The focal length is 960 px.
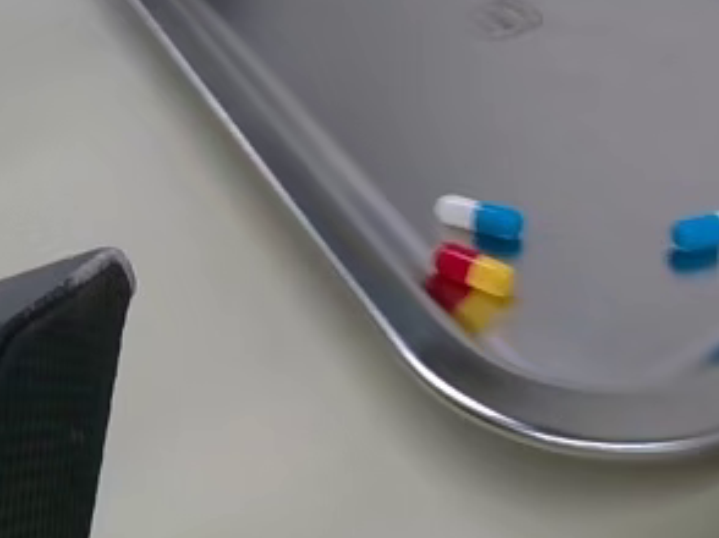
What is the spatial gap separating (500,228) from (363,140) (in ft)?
0.18

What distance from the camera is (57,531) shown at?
82 mm

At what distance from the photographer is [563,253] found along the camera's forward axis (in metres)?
0.22

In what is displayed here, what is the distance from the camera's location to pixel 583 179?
0.23 m

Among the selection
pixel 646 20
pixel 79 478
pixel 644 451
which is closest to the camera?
pixel 79 478

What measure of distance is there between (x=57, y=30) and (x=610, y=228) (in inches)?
7.86

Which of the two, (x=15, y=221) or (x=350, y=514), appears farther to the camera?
(x=15, y=221)

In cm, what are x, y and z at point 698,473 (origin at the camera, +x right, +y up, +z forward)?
(6.2, -3.8, 17.5)

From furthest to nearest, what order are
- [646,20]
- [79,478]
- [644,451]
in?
[646,20] > [644,451] > [79,478]

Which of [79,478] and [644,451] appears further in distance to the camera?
[644,451]

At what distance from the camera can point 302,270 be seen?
22.6cm

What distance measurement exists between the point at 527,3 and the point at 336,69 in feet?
0.21

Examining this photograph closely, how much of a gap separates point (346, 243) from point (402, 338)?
2.9 cm

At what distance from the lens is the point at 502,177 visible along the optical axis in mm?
238

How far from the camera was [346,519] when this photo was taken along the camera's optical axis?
180mm

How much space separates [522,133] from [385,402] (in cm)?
9.0

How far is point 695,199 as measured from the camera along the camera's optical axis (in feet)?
0.74

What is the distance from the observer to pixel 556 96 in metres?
0.26

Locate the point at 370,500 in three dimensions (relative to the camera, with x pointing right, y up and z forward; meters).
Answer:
(0.002, -0.043, 0.182)

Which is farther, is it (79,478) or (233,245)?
(233,245)

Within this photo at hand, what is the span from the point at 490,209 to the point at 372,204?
1.24 inches

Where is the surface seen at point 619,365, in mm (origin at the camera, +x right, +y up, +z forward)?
(53, -20, 193)

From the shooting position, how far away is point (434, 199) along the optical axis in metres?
0.23
